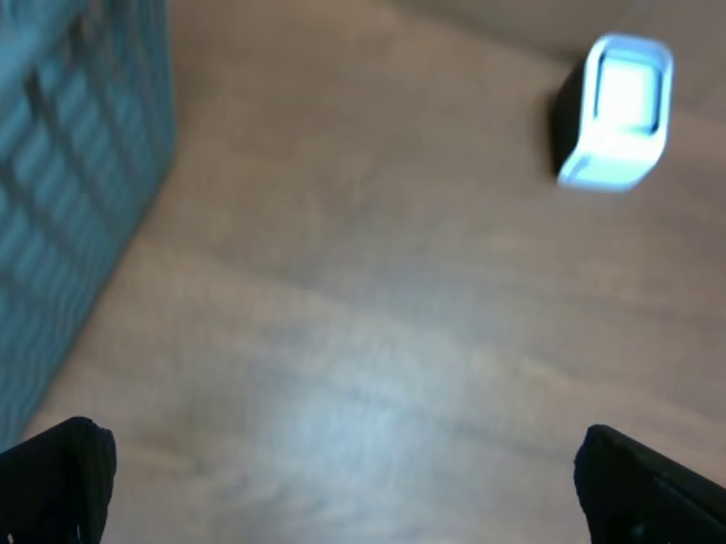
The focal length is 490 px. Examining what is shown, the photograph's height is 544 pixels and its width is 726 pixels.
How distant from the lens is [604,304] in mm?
491

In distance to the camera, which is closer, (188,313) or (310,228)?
(188,313)

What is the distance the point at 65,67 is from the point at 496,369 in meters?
0.39

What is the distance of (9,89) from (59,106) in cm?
3.8

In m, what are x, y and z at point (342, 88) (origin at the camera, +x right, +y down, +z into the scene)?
(-0.022, -0.196, 0.522)

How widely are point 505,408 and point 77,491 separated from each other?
1.318 ft

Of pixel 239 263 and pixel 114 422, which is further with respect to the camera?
pixel 239 263

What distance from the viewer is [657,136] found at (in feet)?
1.62

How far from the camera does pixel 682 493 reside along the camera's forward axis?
69mm

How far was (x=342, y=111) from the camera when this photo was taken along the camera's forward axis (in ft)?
1.68

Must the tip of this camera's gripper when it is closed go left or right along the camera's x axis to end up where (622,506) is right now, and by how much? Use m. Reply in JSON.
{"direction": "right", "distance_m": 0.049}

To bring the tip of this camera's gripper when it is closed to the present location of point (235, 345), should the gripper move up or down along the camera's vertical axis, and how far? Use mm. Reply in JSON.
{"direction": "down", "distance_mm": 28}

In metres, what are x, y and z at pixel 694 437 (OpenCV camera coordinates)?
(0.304, 0.152, 0.461)

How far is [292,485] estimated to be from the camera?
38.3cm

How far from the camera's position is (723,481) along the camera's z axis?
451 millimetres

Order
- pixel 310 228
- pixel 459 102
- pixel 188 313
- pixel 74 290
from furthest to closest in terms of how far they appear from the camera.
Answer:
pixel 459 102 > pixel 310 228 > pixel 188 313 > pixel 74 290

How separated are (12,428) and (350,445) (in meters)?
0.25

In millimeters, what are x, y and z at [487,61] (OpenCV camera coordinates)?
(143, -244, 573)

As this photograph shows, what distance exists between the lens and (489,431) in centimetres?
42.7

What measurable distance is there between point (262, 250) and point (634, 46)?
0.41 meters

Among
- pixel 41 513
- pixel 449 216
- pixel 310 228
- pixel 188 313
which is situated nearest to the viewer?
pixel 41 513

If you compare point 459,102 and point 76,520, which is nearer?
point 76,520

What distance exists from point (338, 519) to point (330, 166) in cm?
31.5

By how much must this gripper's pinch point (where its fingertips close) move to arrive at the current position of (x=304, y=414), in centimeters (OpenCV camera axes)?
(-4.3, 8.4, 30.7)

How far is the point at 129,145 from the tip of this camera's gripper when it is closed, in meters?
0.30

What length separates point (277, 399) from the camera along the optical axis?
402mm

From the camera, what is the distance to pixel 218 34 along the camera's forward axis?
0.52 metres
